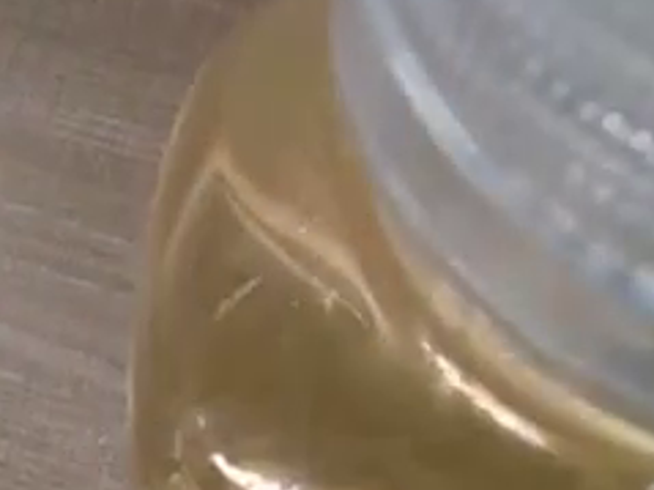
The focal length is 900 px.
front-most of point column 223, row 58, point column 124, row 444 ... Point column 124, row 444.
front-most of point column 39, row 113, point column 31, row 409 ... Point column 31, row 409.
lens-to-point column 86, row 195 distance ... 0.201 m.
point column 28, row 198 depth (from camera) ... 0.199 m.
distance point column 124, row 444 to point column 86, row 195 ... 0.058 m.
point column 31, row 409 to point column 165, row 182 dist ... 0.061 m.
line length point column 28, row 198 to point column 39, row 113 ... 0.022 m.
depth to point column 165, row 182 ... 0.206 m.
